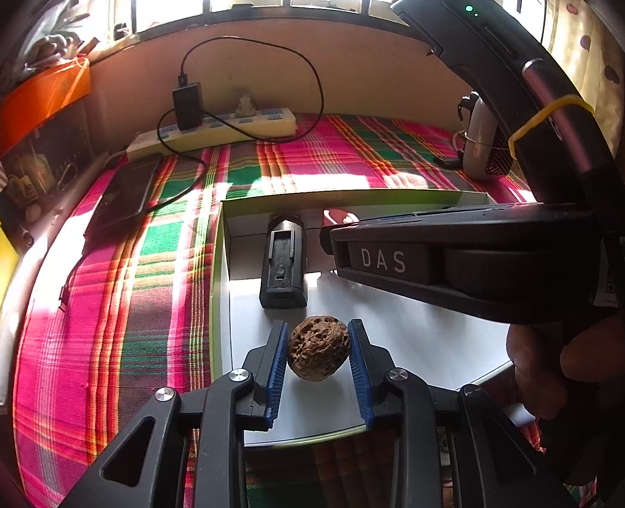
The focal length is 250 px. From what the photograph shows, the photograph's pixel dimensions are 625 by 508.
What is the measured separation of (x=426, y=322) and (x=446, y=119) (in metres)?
0.55

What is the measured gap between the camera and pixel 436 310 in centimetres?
15.2

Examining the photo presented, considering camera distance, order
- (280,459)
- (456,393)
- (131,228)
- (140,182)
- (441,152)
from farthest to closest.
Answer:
1. (441,152)
2. (140,182)
3. (131,228)
4. (280,459)
5. (456,393)

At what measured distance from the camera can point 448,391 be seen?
6.7 centimetres

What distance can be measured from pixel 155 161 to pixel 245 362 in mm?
296

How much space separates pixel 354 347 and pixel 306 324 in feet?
0.09

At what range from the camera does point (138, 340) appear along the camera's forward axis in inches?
4.90

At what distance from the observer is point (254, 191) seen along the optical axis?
0.23 m

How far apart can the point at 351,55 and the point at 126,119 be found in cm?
43.9

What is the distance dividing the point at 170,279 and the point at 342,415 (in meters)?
0.14

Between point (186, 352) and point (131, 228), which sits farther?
point (131, 228)

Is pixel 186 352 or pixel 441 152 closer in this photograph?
pixel 186 352

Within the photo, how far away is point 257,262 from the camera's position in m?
0.17

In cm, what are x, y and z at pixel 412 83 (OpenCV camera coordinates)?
(20.5, -35.6, 40.1)

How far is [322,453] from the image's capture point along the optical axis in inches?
3.69

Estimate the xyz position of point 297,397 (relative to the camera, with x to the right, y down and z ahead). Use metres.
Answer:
(-0.008, 0.073, 0.113)

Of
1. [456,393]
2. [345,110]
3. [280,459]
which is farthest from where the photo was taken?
[345,110]

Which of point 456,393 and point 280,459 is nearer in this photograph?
point 456,393

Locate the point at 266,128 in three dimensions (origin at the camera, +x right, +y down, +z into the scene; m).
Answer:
(-0.065, -0.176, 0.313)

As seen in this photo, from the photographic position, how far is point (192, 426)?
60mm

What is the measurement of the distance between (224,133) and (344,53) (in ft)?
0.89

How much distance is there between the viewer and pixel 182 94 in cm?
26.0

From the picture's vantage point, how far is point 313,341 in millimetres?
103
